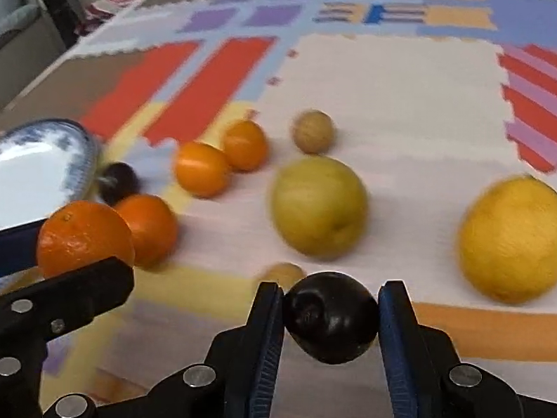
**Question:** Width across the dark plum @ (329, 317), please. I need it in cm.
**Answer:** 2.5 centimetres

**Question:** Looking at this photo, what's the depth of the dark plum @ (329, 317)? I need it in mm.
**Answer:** 109 millimetres

